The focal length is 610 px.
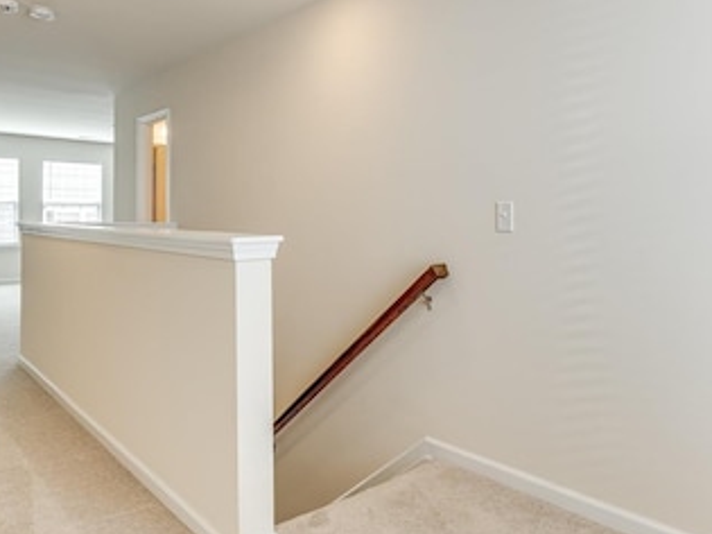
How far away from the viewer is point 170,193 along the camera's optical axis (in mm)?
5484

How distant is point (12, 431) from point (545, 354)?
107 inches

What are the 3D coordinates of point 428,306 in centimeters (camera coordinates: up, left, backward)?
(-18, -36, -290)

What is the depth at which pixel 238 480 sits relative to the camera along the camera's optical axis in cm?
206

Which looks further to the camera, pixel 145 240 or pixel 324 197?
pixel 324 197

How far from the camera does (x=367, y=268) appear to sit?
3.27m

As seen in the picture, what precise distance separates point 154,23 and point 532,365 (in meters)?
3.32

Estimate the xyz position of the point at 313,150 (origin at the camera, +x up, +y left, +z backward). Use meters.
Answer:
(0.71, 0.23, -3.65)

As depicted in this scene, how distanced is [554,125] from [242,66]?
272 cm

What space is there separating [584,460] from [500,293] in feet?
2.35

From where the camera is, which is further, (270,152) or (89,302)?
(270,152)

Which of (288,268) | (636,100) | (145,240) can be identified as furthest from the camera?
(288,268)

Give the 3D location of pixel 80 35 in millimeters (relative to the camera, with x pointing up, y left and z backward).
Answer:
(1650, 1899, -4470)

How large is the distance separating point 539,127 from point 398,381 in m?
1.46

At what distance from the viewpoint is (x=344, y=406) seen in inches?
137

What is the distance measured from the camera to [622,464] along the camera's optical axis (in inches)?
84.5

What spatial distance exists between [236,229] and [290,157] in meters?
0.91

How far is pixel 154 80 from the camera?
5663 mm

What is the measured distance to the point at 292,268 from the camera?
3892mm

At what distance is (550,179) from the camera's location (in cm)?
228

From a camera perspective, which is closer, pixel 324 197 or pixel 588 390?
pixel 588 390

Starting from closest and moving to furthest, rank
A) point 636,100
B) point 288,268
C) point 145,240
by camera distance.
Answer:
point 636,100 < point 145,240 < point 288,268

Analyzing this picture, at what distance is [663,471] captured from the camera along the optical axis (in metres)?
2.03
